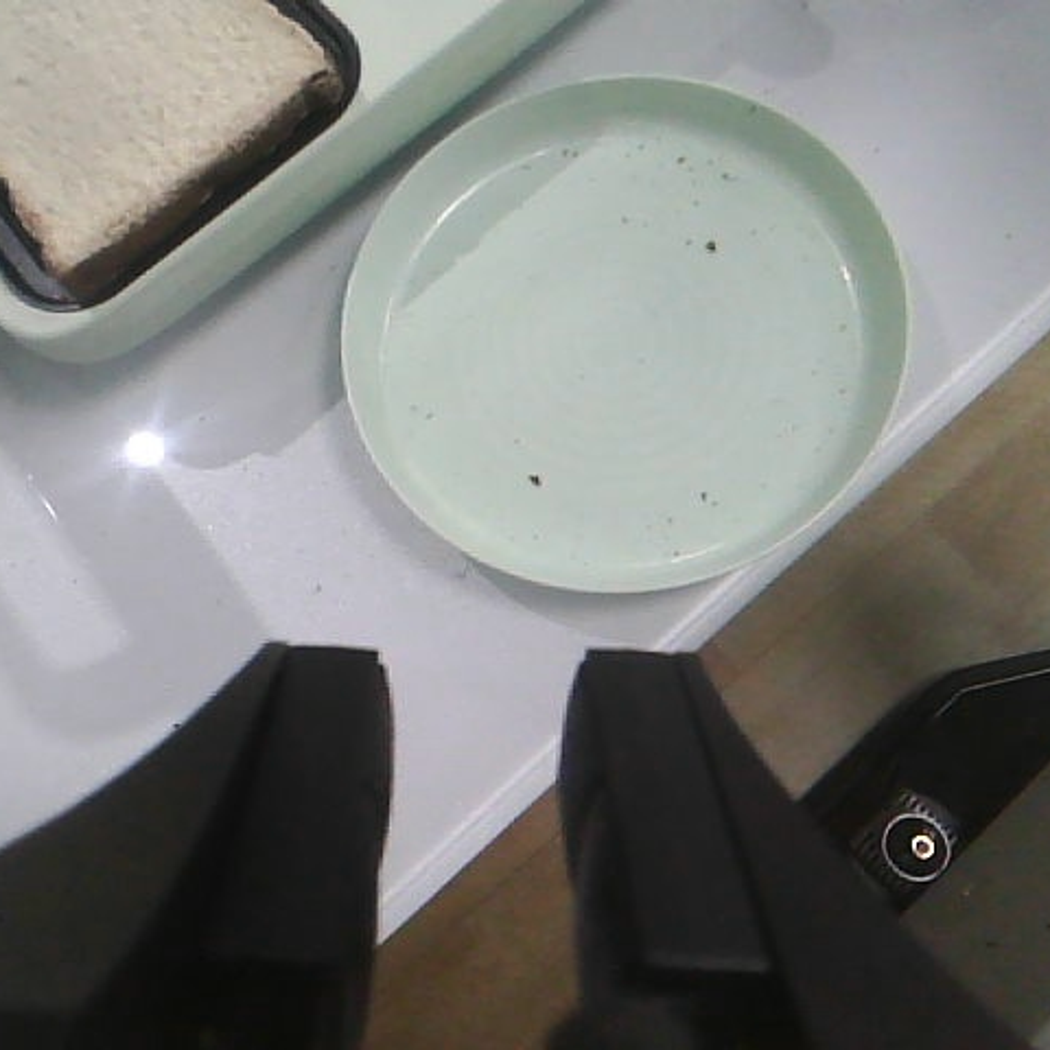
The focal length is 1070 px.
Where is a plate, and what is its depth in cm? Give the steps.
Position in the image: (626, 305)
Edge pixels: (359, 424), (892, 246)
Apparent size = √((892 - 359)² + (424 - 246)²) = 562 px
Actual size ≈ 18.4 cm
Depth = focal length × actual size / apparent size = 1070 × 18.4 / 562 = 35.0 cm
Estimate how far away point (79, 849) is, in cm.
7.5
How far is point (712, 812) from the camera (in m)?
0.087
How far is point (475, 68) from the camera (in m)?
0.373
